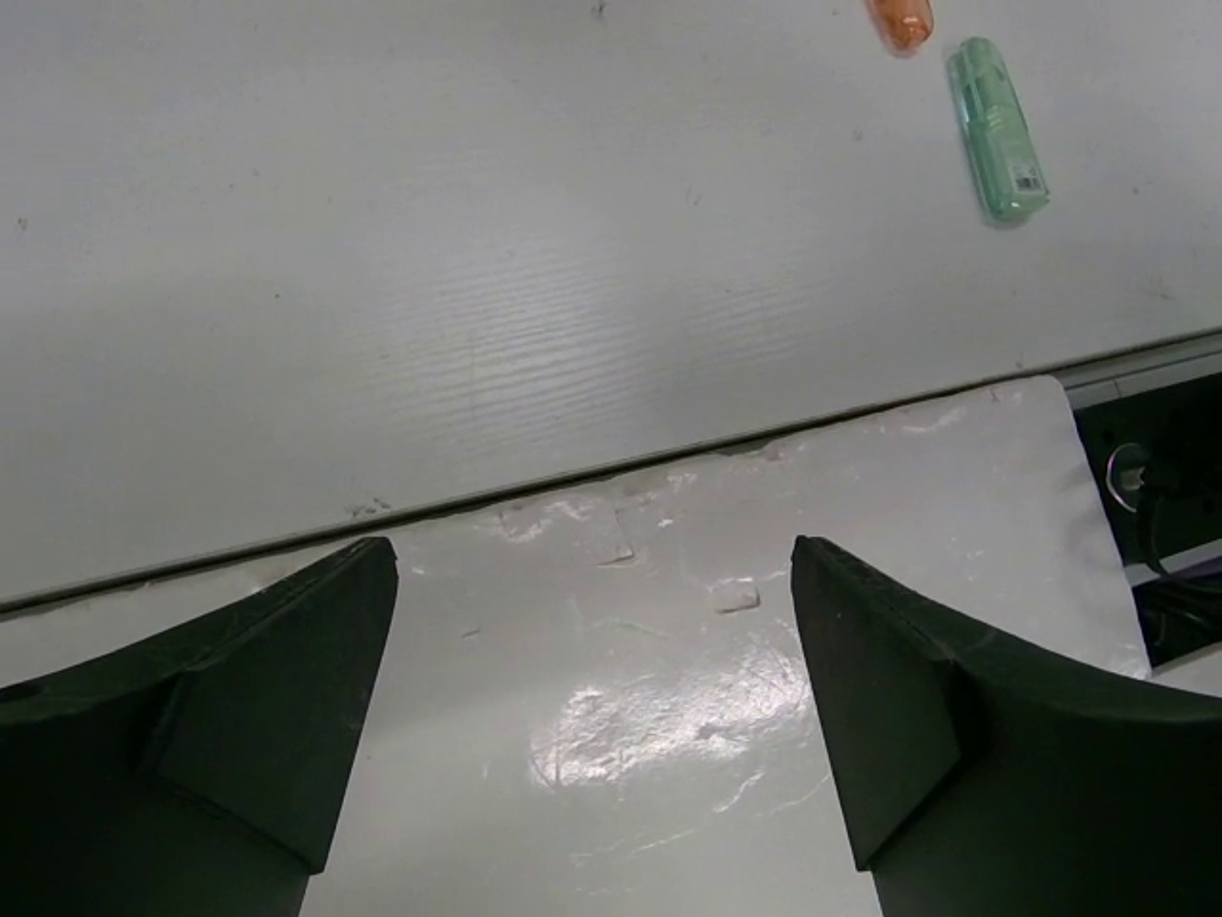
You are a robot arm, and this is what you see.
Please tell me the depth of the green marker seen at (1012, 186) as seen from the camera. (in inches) about 12.7in
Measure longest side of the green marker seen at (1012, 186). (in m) about 0.086m
